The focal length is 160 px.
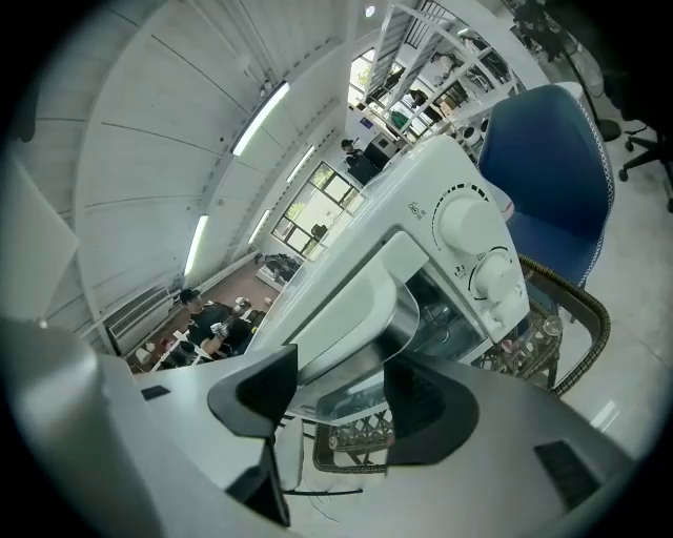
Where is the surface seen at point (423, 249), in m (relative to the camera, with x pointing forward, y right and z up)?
(0.100, 0.057, 0.013)

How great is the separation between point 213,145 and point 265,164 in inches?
63.88

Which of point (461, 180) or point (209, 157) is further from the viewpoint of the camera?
point (209, 157)

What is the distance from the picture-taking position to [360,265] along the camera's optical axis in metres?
0.108

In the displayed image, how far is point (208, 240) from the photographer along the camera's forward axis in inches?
113.67

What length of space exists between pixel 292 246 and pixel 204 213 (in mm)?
2808

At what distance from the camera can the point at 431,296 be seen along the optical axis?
0.438 feet

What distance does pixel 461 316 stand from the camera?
0.432 feet

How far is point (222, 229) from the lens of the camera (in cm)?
316.7

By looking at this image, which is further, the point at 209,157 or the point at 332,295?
the point at 209,157

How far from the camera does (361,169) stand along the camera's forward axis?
251.8 cm

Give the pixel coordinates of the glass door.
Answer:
[421, 322]

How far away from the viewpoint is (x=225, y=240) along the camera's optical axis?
361.1cm

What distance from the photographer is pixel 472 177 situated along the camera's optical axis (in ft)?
0.258

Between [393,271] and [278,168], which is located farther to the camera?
[278,168]

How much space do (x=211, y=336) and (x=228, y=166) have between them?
7.520 feet

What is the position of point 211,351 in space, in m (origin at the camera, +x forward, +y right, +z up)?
(1.170, -1.218, -0.786)

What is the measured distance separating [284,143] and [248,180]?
1.168 metres
